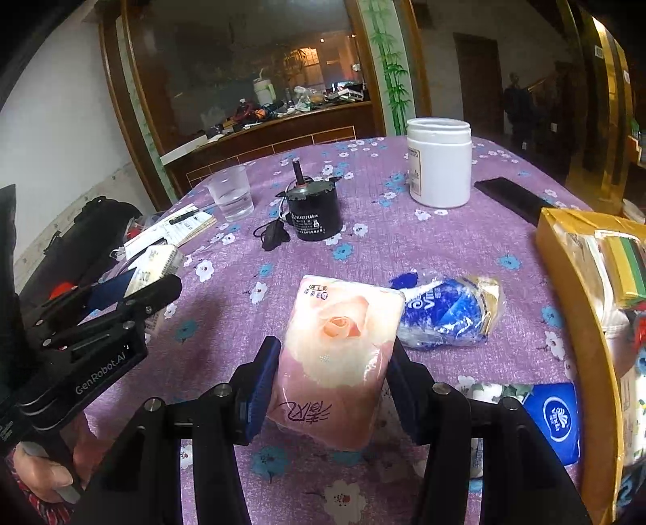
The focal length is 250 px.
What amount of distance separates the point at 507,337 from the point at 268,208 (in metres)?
0.359

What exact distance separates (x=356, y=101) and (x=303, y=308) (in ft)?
3.973

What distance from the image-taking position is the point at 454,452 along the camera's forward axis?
47mm

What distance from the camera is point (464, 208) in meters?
0.274

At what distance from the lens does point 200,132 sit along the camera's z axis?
3.910 ft

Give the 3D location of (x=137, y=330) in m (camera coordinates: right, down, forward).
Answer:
(-0.093, 0.025, 0.092)

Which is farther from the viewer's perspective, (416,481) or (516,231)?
(516,231)

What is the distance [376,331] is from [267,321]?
4.84 inches

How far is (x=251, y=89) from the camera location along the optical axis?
3.397 ft

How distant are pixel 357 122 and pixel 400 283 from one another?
3.691 ft

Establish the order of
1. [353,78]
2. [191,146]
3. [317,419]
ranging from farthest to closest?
[191,146] > [353,78] > [317,419]

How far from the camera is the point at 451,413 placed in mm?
62

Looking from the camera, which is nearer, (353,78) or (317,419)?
(317,419)

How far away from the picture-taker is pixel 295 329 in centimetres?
11.2

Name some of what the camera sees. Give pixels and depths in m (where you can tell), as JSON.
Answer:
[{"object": "rose pack", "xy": [339, 347], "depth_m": 0.103}, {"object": "yellow box", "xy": [577, 291]}]

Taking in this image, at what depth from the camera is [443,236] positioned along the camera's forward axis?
239 millimetres

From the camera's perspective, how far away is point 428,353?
6.03 inches

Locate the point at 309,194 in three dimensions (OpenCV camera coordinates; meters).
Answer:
(-0.020, -0.088, 0.249)
